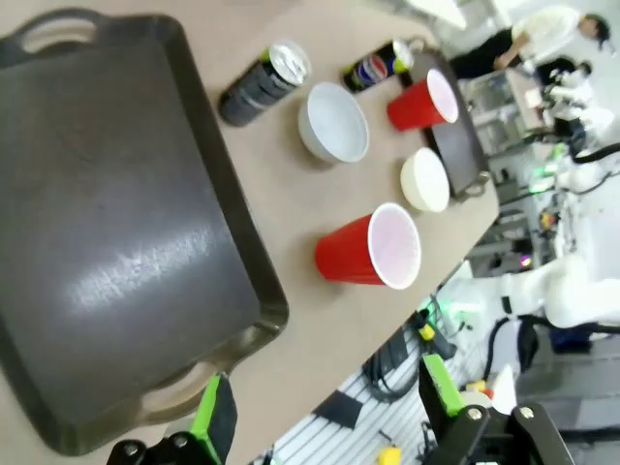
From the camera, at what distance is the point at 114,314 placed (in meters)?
0.288

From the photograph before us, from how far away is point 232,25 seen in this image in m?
0.436

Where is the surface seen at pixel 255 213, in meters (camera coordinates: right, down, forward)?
(-0.058, -0.032, 0.426)

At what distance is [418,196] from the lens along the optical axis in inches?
24.34

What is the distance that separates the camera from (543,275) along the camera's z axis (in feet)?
2.526

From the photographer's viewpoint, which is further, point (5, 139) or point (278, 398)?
point (278, 398)

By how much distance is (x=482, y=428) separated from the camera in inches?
3.10

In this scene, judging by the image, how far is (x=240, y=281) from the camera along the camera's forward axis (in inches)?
15.29

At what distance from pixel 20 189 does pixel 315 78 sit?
442mm

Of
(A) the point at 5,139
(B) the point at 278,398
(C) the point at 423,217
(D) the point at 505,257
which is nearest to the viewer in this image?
(A) the point at 5,139

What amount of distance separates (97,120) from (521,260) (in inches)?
107.66

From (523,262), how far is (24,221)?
2.799 metres

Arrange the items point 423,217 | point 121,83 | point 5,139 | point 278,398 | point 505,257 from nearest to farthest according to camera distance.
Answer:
point 5,139, point 121,83, point 278,398, point 423,217, point 505,257

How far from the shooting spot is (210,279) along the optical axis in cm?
36.4

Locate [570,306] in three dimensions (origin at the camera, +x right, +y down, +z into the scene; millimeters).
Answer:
(645, 160, 663)

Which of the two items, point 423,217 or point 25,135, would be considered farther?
point 423,217

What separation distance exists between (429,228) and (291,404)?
1.470ft

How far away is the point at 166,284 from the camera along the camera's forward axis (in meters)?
0.329

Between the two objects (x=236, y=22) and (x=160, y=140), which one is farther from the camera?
(x=236, y=22)

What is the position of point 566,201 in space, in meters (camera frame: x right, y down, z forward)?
(1.901, -0.282, 2.022)

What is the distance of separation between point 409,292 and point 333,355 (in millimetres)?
218

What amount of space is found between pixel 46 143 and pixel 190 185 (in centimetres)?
15.9

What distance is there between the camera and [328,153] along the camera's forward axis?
1.491 feet
